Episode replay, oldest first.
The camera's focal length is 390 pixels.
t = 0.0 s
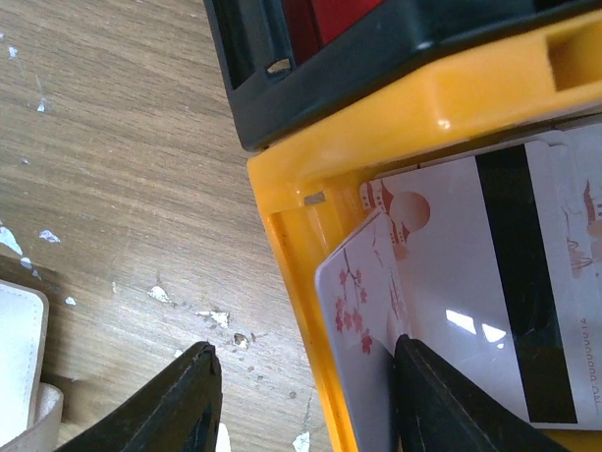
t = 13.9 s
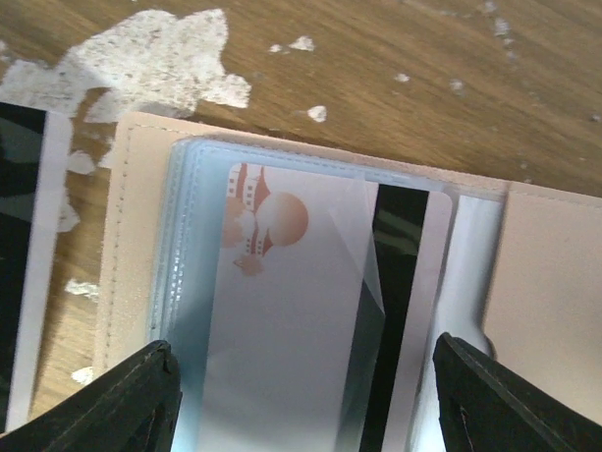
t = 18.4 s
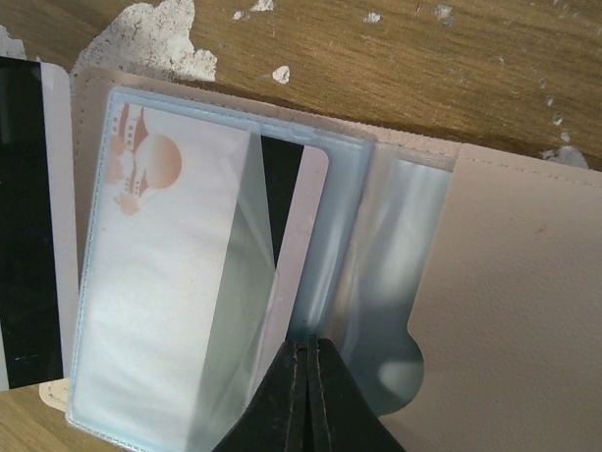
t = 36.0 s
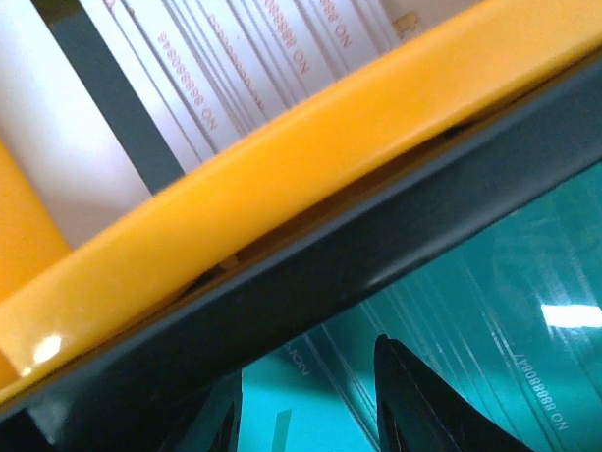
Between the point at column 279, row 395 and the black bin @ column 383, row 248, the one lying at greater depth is the point at column 279, row 395.
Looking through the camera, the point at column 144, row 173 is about 10 centimeters away.
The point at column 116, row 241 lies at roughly 5 centimeters from the camera.
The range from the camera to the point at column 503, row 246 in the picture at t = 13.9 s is 10 centimeters.
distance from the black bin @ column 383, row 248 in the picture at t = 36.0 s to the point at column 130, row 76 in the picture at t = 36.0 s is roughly 9 centimeters
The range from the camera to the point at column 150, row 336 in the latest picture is 5 centimeters.
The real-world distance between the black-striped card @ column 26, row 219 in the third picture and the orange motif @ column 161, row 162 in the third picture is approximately 4 centimeters.
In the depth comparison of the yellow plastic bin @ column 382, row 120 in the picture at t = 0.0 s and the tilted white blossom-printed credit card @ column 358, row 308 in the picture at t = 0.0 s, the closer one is the yellow plastic bin.
